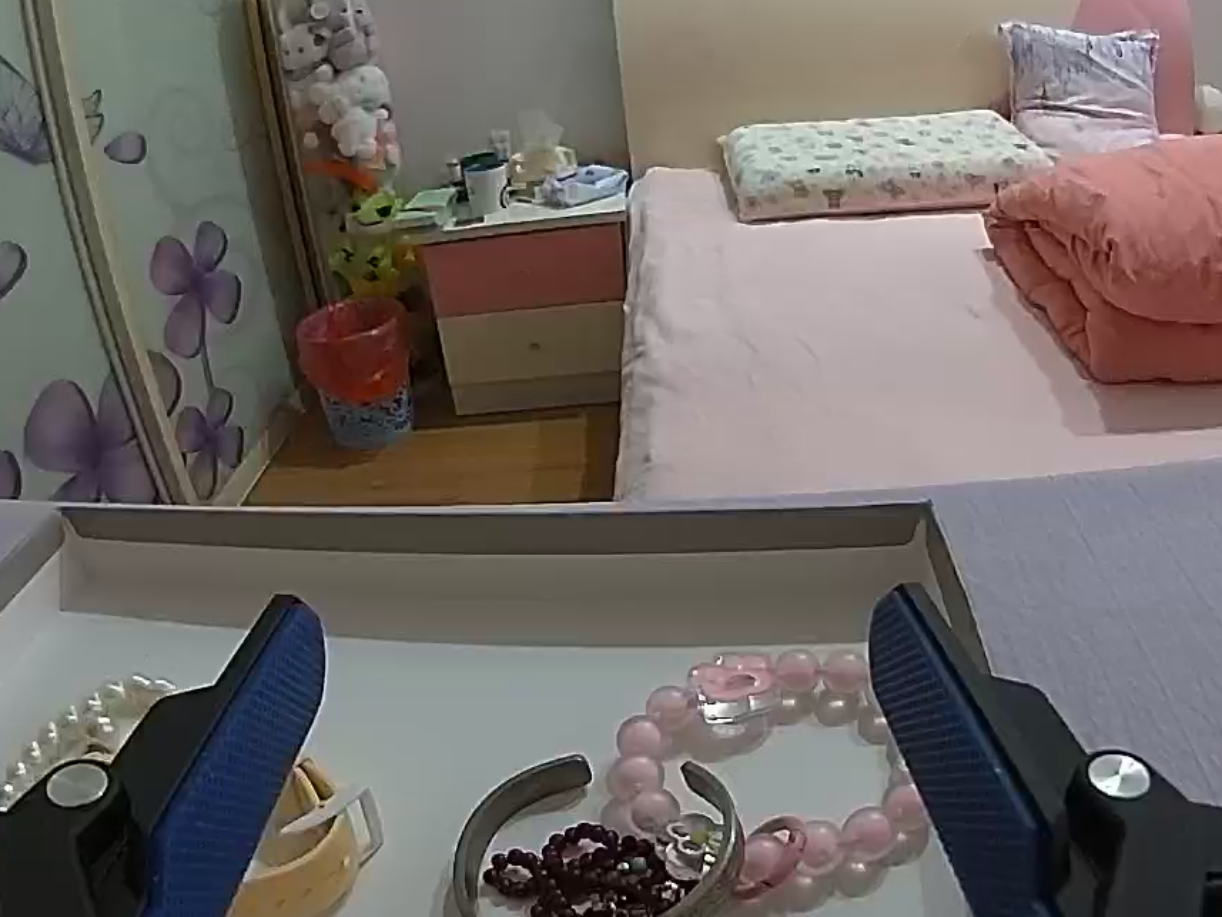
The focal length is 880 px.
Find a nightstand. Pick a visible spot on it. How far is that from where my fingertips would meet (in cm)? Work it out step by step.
Where the fingertips would meet: pixel (605, 615), depth ~ 12.9 cm
Nightstand: pixel (525, 285), depth ~ 189.7 cm
Forward = object depth - fingertip depth = 189.7 - 12.9 = 176.8 cm
Right of the fingertips ~ -15.7 cm
Down from the fingertips ~ -22.3 cm
Total distance = sqrt(forward**2 + right**2 + down**2) = sqrt(176.8**2 + (-15.7)**2 + (-22.3)**2) = 178.9 cm
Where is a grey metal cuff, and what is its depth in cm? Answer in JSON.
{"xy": [548, 780], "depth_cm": 20.7}
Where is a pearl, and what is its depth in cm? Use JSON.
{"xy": [866, 832], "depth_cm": 17.6}
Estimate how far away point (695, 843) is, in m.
0.180
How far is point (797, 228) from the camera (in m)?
1.586
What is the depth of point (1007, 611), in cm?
25.0
